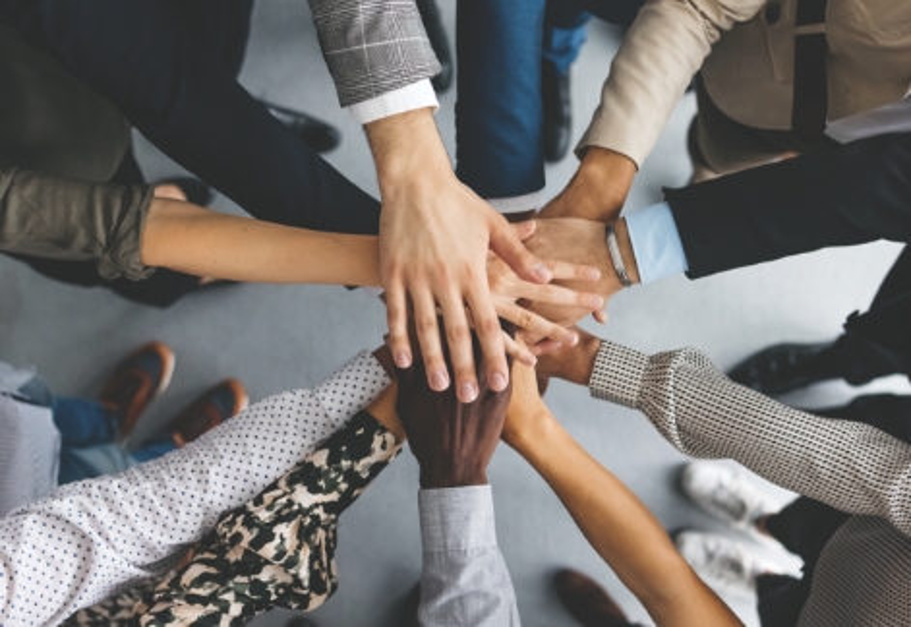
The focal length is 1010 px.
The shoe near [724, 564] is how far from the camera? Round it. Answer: around 167cm
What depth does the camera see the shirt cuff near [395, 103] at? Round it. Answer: around 107cm
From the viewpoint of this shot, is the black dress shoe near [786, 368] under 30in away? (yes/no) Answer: no
